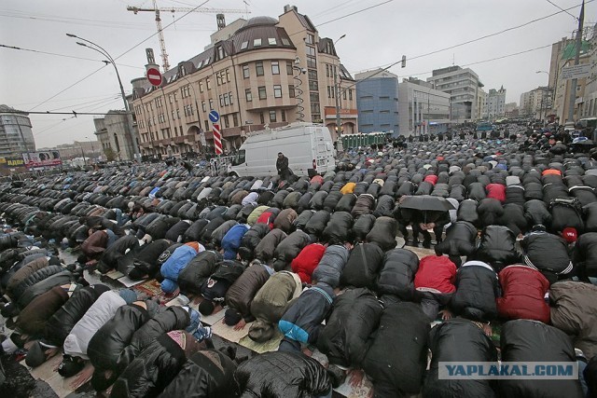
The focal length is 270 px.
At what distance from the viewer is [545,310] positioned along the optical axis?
3100 mm

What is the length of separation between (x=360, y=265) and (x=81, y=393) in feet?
14.0

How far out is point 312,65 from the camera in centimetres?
3584

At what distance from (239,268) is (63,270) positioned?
3611 millimetres

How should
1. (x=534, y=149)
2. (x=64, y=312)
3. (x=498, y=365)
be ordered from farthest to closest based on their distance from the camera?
(x=534, y=149) → (x=64, y=312) → (x=498, y=365)

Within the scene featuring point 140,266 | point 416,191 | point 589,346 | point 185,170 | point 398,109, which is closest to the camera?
point 589,346

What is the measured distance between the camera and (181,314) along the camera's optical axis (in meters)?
3.69

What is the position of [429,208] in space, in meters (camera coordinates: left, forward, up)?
(-2.66, 5.49, -0.19)

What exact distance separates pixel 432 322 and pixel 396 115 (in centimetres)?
6472

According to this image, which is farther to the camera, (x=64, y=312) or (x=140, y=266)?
(x=140, y=266)

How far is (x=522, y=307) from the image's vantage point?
318 cm

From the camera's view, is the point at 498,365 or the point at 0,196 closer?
the point at 498,365

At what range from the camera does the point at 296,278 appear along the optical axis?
442 centimetres

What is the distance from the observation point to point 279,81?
111 ft

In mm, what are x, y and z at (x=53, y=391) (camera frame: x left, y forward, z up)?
(3381, 3740, -2666)

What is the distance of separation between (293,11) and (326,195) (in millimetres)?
34609

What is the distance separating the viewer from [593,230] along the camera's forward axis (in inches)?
196

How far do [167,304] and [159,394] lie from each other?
3.18 meters

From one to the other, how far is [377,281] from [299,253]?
1612mm

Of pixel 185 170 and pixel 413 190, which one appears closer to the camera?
pixel 413 190

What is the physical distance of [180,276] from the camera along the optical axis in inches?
201

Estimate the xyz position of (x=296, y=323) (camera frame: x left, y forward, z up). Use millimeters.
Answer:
(30, 3457, -1595)

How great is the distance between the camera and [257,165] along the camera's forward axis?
15.0m
